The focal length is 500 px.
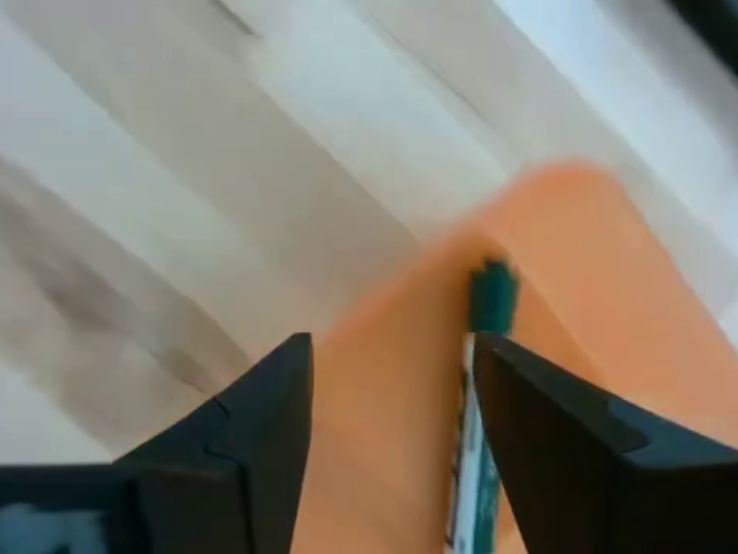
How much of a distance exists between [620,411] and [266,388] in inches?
2.04

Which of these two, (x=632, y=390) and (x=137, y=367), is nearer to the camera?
(x=137, y=367)

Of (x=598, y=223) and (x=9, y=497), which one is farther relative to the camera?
(x=598, y=223)

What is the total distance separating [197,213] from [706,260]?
20.2cm

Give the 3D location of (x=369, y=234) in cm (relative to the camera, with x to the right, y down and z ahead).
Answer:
(0.0, -1.6, 18.6)

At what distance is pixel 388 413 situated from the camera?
0.618 ft

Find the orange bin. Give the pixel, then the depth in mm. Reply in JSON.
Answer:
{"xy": [589, 293], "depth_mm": 200}

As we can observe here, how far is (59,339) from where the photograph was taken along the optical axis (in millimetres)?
171

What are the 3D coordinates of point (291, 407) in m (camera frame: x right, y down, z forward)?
(-0.012, 0.020, 0.079)

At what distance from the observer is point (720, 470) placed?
47 mm

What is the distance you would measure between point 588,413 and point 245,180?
0.142m

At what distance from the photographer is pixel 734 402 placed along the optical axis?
211 mm

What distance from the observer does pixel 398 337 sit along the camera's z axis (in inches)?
7.42

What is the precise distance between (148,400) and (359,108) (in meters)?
0.130

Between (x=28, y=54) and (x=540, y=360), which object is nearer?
(x=540, y=360)

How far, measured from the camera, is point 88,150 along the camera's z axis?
0.562 feet

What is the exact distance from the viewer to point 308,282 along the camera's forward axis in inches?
7.22

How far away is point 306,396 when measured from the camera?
9.1cm

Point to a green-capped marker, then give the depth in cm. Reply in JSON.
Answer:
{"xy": [492, 296], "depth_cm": 18.5}
